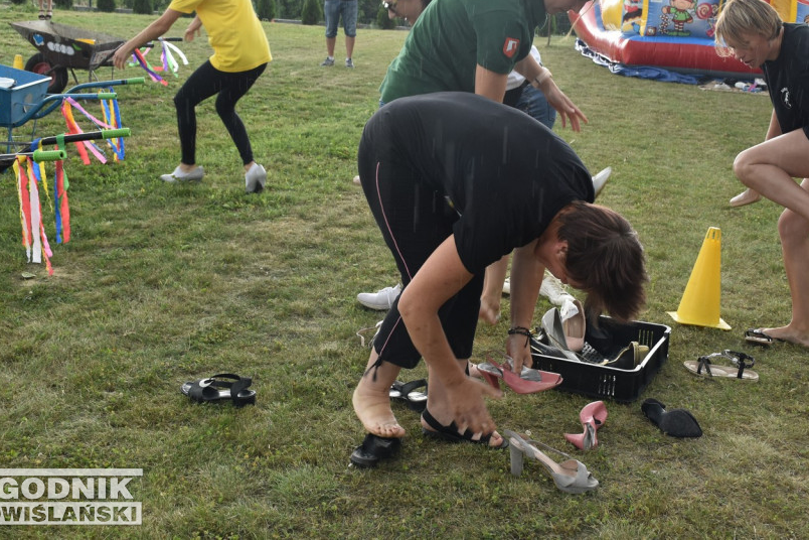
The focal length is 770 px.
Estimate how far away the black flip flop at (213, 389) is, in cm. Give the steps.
Edges: (181, 386), (255, 393)
Real size across the line of sight ~ 30.4 cm
Size in pixels = sqrt((255 - 181)**2 + (393 - 386)**2) = 74 px
Depth = focal length * real size / size in pixels = 770 * 30.4 / 74 = 316.3 cm
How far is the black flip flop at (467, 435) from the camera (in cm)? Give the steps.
Edges: (420, 414), (506, 447)
Real size across the line of sight ~ 35.4 cm
Size in pixels = sqrt((506 - 420)**2 + (447 - 414)**2) = 92 px
Depth = focal length * real size / size in pixels = 770 * 35.4 / 92 = 296.3 cm
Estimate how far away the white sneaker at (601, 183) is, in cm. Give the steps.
Edges: (611, 167), (594, 196)
Real size across the line of sight ~ 13.6 cm
Size in pixels = sqrt((611 - 594)**2 + (196 - 167)**2) = 34 px
Depth = focal length * real size / size in pixels = 770 * 13.6 / 34 = 308.0 cm
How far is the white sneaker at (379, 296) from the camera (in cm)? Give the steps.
Edges: (357, 301), (401, 290)
Real size across the line of sight ~ 24.5 cm
Size in pixels = sqrt((401 - 357)**2 + (301 - 290)**2) = 45 px
Depth = focal length * real size / size in pixels = 770 * 24.5 / 45 = 419.2 cm
